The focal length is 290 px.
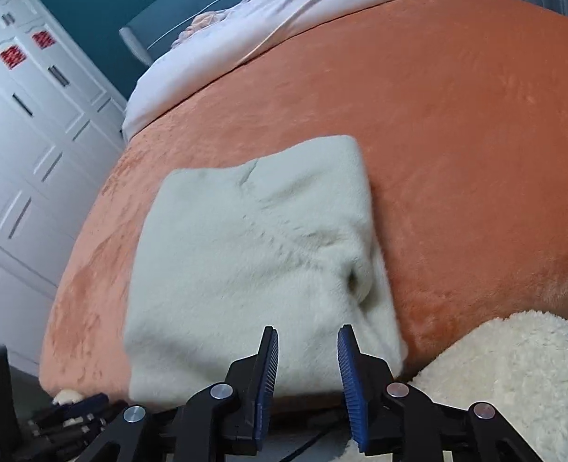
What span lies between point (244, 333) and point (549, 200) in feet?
0.969

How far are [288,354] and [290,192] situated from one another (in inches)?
5.43

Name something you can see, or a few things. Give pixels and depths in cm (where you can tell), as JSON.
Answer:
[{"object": "pale sheet", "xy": [304, 11]}, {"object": "garment", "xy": [257, 250], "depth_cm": 22.0}]

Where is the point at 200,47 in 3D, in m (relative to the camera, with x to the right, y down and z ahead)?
(-0.354, -0.766, 0.988)

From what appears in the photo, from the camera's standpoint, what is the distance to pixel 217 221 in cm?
26.5

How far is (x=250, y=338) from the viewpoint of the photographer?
181mm

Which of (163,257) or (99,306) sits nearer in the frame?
(163,257)

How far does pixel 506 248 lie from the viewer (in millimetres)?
189

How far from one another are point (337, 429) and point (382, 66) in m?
0.580

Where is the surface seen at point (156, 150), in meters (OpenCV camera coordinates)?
(-0.379, -0.247, 0.784)

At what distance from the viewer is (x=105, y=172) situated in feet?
5.319

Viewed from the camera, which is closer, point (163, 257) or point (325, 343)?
point (325, 343)

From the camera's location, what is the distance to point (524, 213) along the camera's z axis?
7.67 inches

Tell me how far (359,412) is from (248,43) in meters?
1.184

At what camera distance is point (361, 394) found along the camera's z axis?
0.072 meters

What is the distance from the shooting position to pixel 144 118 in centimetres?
109.6

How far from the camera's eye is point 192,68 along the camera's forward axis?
98.7 cm

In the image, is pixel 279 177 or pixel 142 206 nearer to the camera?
pixel 279 177
